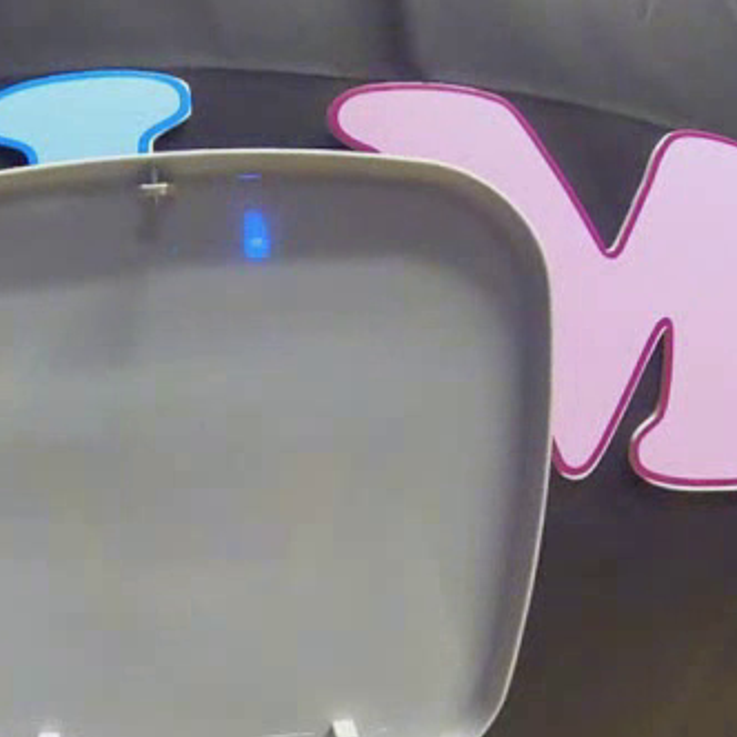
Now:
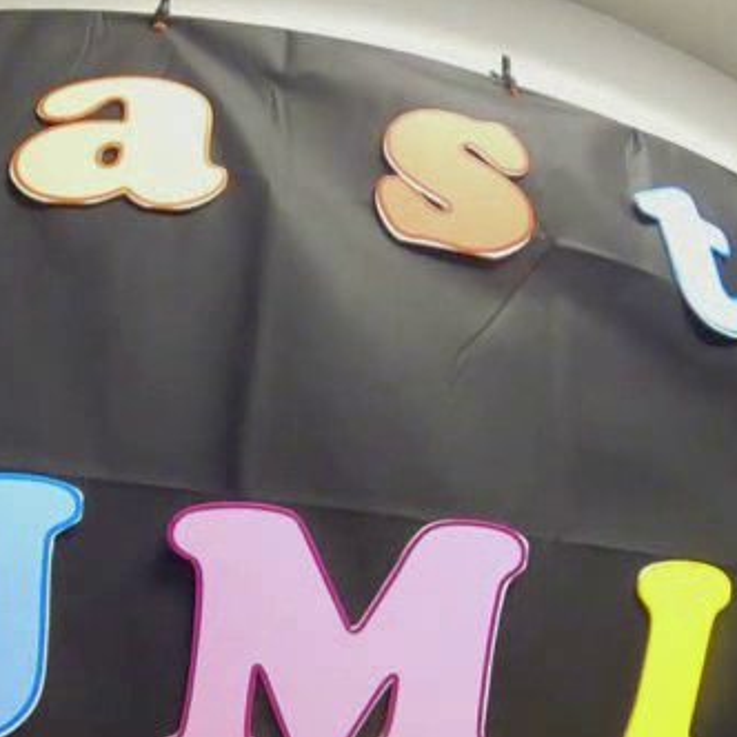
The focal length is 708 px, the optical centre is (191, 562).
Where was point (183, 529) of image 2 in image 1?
[350, 114]
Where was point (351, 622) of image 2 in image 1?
[606, 242]
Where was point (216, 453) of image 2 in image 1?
[376, 36]
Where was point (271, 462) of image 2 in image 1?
[455, 48]
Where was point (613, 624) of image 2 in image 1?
out of view
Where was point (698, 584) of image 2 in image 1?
out of view
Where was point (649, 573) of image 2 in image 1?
out of view
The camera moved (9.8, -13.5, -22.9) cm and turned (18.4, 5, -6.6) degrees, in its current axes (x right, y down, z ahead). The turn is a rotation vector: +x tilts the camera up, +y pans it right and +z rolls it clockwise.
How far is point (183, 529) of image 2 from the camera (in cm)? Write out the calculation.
In image 1: (350, 114)
Lens distortion: too large to triangulate
Depth by eye ≈ 66.4 cm
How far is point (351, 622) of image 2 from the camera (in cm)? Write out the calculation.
In image 1: (606, 242)
Lens distortion: too large to triangulate
Depth by eye ≈ 67.2 cm
